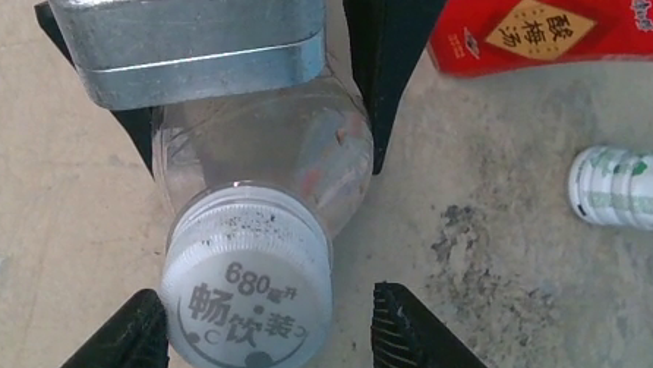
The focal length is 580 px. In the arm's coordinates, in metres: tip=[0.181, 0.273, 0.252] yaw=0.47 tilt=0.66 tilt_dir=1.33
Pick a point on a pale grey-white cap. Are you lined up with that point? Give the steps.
Pale grey-white cap: at (245, 285)
Going straight down, the gripper lands at: (270, 315)
Error right in the picture: about -0.004 m
Error up in the picture: about 0.005 m
Picture right, in the arm's axes = (cos(yaw), sin(yaw)) = (cos(0.47), sin(0.47)) = (0.892, 0.453)
Picture up, in the arm's axes = (-sin(yaw), cos(yaw)) = (-0.453, 0.892)
Move = error right * picture right + error up * picture up = -0.004 * (0.892, 0.453) + 0.005 * (-0.453, 0.892) = (-0.006, 0.003) m
New position = tip + move = (0.181, 0.273) + (-0.006, 0.003) = (0.175, 0.276) m
Distance to move = sqrt((-0.006)^2 + 0.003^2) = 0.007 m
Lined up (within 0.02 m)? 0.007 < 0.02, so yes
